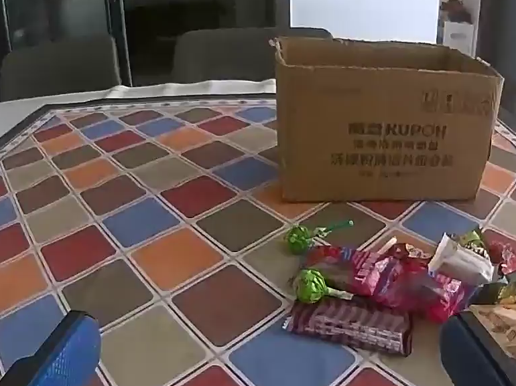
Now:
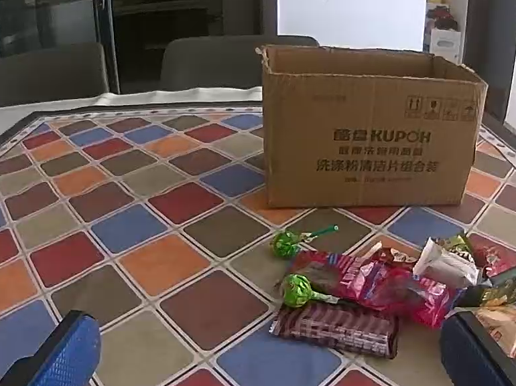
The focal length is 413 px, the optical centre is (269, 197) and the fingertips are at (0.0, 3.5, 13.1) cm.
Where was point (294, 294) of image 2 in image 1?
[308, 289]
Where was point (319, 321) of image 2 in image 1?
[333, 317]
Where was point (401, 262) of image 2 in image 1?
[416, 258]
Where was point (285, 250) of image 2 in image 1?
[298, 245]
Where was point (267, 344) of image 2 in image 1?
[279, 341]
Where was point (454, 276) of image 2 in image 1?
[469, 273]
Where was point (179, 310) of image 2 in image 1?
[190, 305]
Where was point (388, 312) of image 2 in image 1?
[402, 309]
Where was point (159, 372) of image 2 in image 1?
[171, 368]
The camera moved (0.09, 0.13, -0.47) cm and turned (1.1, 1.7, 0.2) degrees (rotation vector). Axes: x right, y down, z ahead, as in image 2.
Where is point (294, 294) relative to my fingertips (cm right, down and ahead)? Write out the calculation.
In image 1: (308, 289)
Lens distortion: small
Corrected for the turn = (308, 289) rotated by (-1.1, -1.7, -0.2) degrees = (296, 297)
Shift in y = 297 − 294 = 3 px, too small to triangulate
Depth ≈ 30.5 cm
Right of the camera = (x − centre x) × depth ÷ focal length = (294 − 269) × 30.5 ÷ 413 = 1.8 cm
Down from the camera = (y − centre y) × depth ÷ focal length = (294 − 197) × 30.5 ÷ 413 = 7.2 cm
From the fingertips = (right, down, depth) − fingertips = (1.8, 7.2, 30.5) − (0.0, 3.5, 13.1) = (1.8, 3.7, 17.4) cm
Would the fingertips close on that exact spot? no
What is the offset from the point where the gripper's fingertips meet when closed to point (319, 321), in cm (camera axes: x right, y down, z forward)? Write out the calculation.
In image 1: (333, 317)
Lens distortion: small
Corrected for the turn = (333, 317) rotated by (-1.1, -1.7, -0.2) degrees = (321, 325)
Shift in y = 325 − 321 = 4 px, too small to triangulate
Depth ≈ 29.8 cm
Right of the camera ≈ 3.7 cm
Down from the camera ≈ 9.3 cm
From the fingertips = (right, down, depth) − fingertips = (3.7, 9.3, 29.8) − (0.0, 3.5, 13.1) = (3.7, 5.8, 16.7) cm
Would the fingertips close on that exact spot? no
